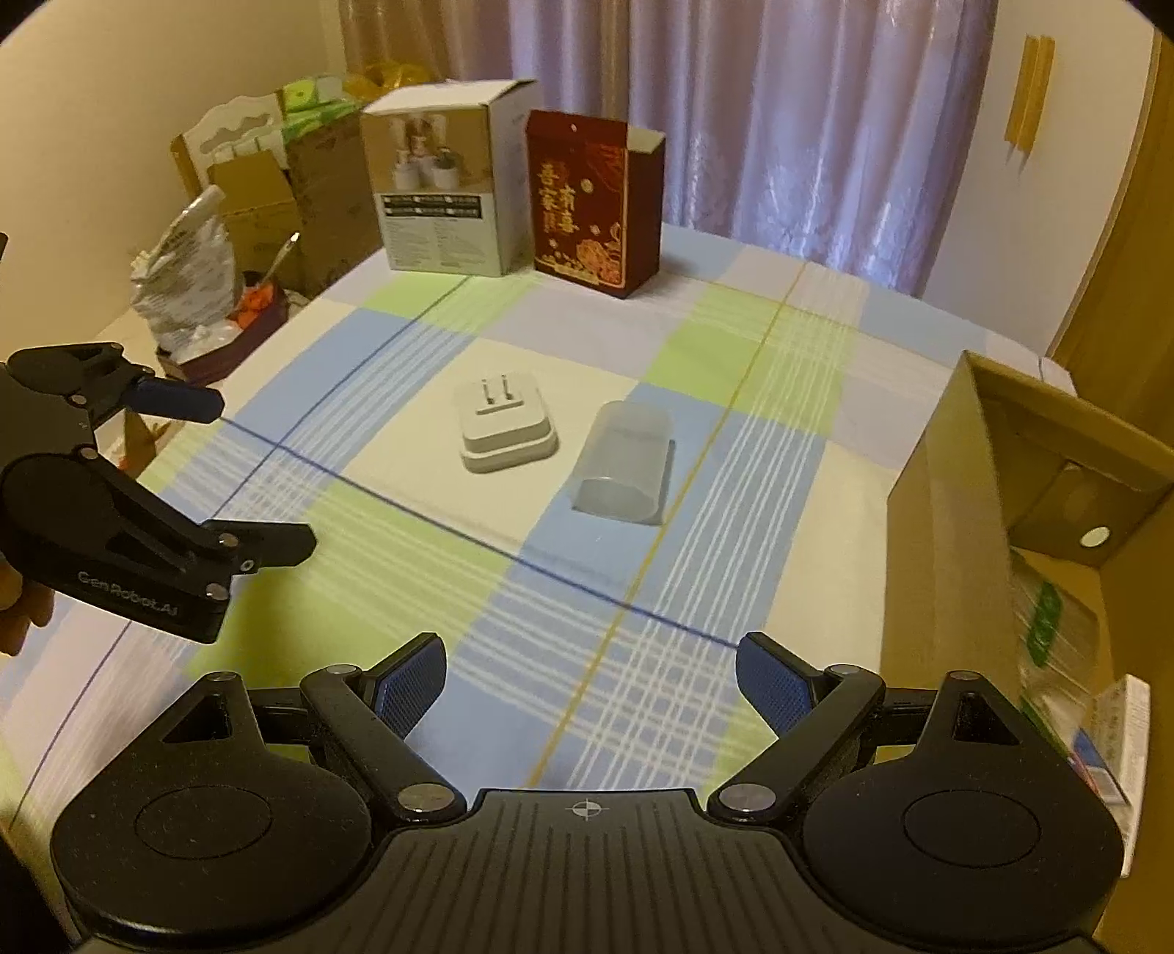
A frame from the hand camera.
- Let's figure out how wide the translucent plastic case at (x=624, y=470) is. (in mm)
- Something like 58 mm.
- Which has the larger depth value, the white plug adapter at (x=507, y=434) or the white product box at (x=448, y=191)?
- The white product box, by depth.
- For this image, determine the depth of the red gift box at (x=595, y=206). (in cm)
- That's 40.9 cm.
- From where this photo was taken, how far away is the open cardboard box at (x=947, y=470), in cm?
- I'd say 23.2 cm.
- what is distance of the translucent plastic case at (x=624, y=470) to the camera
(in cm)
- About 34.8 cm.
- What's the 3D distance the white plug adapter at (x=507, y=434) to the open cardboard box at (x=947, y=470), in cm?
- 25.5 cm or so.
